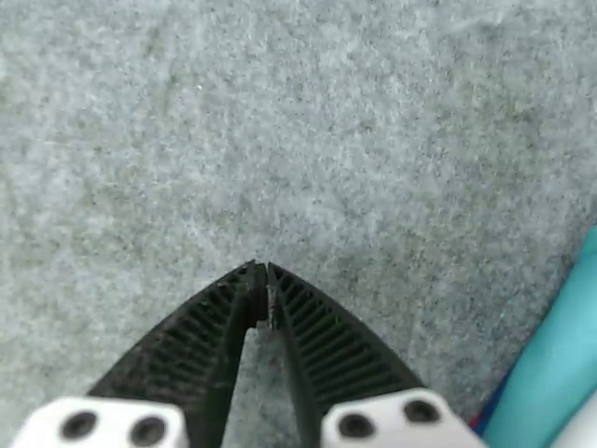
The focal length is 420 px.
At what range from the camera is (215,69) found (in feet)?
0.480

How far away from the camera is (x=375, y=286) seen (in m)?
0.146

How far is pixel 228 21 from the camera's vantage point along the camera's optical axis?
147 mm

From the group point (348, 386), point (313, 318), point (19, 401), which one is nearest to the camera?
point (348, 386)

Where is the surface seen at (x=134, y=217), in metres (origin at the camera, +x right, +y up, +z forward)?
(-0.053, 0.000, 0.143)

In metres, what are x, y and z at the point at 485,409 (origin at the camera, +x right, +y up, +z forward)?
(0.067, -0.067, 0.148)

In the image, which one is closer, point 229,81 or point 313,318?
point 313,318

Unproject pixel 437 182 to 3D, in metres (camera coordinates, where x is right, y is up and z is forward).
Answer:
(0.051, 0.012, 0.149)

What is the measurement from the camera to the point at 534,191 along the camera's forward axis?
0.151 metres

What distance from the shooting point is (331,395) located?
84 millimetres

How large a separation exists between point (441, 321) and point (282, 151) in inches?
3.18

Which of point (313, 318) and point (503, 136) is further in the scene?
point (503, 136)

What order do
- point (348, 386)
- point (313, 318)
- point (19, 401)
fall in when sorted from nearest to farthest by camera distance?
point (348, 386)
point (313, 318)
point (19, 401)

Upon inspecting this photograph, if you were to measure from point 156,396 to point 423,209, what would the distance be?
10.5 cm

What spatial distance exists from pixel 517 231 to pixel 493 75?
0.184ft

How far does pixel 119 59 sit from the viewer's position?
0.145m

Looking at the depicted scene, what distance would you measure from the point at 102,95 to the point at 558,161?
0.161m

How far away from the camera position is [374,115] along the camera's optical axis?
0.149 m

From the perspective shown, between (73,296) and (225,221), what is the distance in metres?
0.055

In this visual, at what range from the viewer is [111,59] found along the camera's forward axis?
0.145m

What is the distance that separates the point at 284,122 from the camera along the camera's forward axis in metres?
0.147
